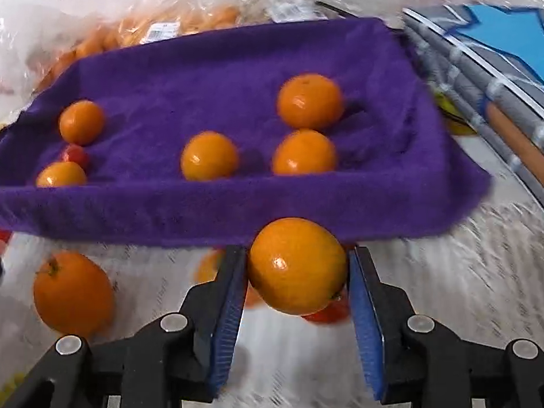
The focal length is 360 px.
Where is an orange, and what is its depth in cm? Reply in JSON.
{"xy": [298, 267], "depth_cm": 10.6}
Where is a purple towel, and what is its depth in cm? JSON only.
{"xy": [403, 178], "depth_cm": 15.3}
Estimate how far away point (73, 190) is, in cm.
17.0
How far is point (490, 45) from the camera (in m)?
0.222
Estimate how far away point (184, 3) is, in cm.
38.9
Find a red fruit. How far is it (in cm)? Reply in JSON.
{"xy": [75, 152], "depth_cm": 22.1}
